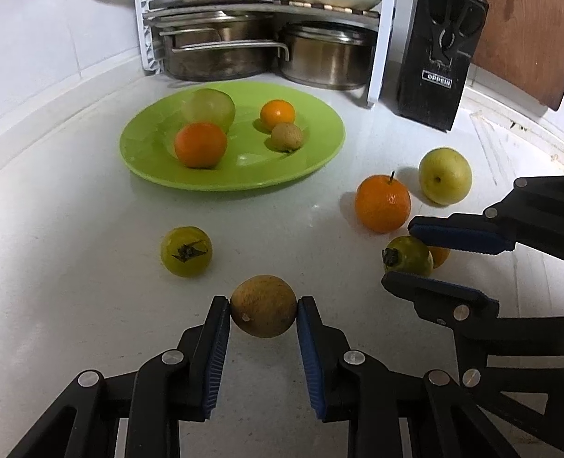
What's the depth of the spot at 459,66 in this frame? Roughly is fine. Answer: about 27 cm
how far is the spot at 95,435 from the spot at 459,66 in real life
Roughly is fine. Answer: about 44 cm
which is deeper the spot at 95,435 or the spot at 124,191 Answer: the spot at 124,191
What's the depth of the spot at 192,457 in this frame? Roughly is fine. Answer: about 9 cm
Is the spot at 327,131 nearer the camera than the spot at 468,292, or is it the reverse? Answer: the spot at 468,292
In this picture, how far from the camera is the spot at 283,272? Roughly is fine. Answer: about 17 cm
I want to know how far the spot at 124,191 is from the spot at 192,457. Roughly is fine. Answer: about 20 cm
